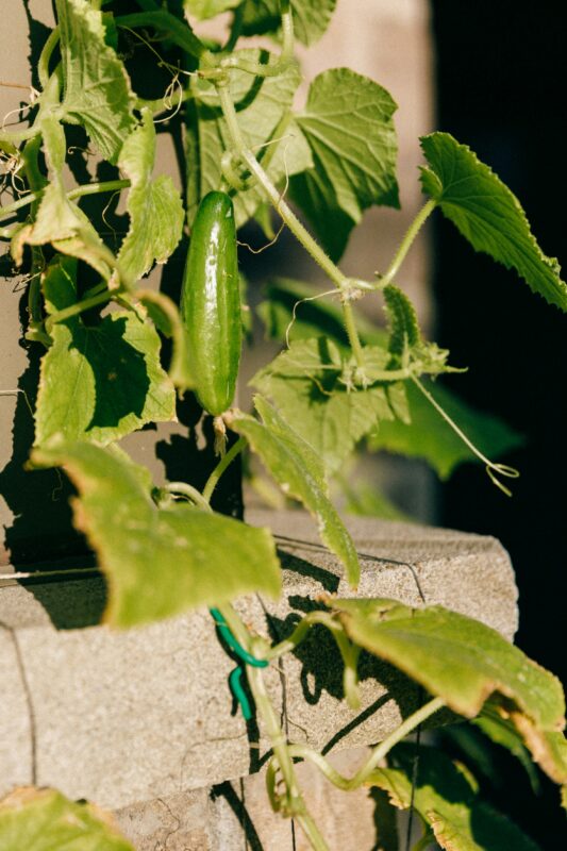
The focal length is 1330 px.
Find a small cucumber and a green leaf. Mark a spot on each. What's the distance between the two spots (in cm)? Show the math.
Small cucumber: at (213, 304), depth ≈ 69.7 cm
Green leaf: at (160, 543), depth ≈ 54.4 cm
Difference across the image ≈ 11.2 cm
Depth difference = 69.7 - 54.4 = 15.3 cm
Distance = √(difference across the image² + depth difference²) = √(11.2² + 15.3²) = 19.0 cm
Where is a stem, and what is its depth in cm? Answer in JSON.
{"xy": [274, 193], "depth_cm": 71.3}
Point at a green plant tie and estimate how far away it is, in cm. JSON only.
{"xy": [238, 668], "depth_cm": 64.8}
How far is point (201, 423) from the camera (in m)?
0.80
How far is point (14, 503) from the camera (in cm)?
73.2
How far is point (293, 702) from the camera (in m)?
0.67
